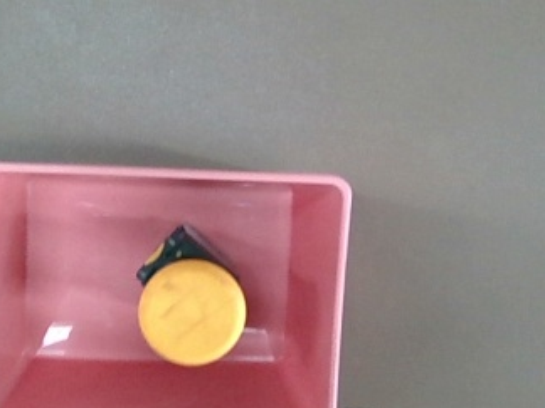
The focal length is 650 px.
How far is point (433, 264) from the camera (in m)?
0.319
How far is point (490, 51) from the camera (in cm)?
30.9
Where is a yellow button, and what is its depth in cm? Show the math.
Location: (190, 313)
Edges: (154, 275), (229, 350)
Apparent span = √((229 - 154)² + (350 - 275)²) = 106 px
True span ≈ 3.8 cm
Distance from the camera = focal length · true span / apparent span = 650 · 3.8 / 106 = 23.3 cm
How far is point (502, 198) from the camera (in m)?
0.317
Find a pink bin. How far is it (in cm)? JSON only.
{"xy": [64, 371], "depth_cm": 30.3}
